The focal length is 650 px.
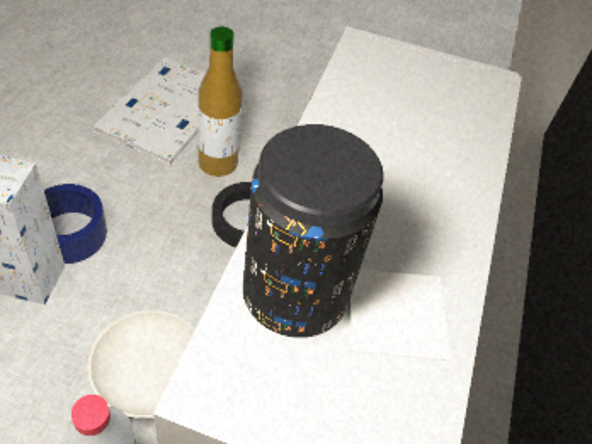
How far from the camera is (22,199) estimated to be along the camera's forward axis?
66.7 centimetres

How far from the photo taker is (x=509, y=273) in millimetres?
1716

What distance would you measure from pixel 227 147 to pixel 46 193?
0.254 meters

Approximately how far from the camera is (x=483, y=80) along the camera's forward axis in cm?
73.4

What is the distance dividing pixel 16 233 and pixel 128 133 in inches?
13.27

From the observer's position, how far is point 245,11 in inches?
48.59

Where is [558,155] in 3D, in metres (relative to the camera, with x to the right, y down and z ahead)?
(0.714, -0.183, 1.799)

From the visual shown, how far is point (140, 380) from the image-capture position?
742 millimetres

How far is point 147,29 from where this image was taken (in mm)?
1165

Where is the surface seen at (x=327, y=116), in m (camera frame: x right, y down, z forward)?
(0.032, -0.110, 0.668)

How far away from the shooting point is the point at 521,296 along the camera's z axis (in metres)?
1.672

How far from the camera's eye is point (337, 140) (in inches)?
16.79

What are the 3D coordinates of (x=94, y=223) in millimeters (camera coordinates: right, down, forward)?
(-260, 2, 819)

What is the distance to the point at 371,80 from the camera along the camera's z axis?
713 millimetres
